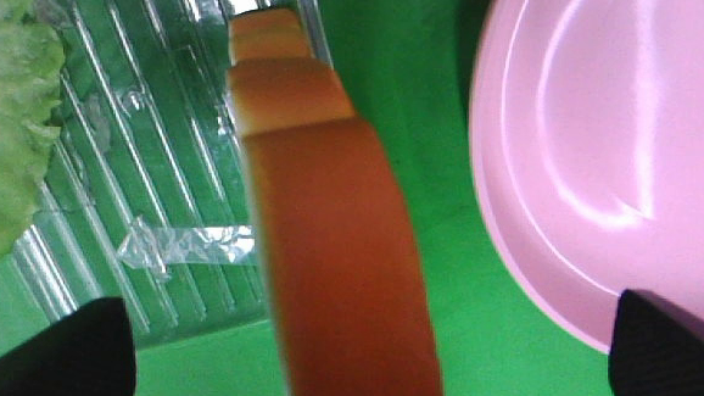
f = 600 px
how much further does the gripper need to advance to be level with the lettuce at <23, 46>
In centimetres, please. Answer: 8.8
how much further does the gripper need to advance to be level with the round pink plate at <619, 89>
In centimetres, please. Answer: 9.6
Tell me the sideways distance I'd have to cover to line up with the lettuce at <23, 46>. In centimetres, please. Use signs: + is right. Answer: -10.5
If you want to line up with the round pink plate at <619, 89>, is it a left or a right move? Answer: right
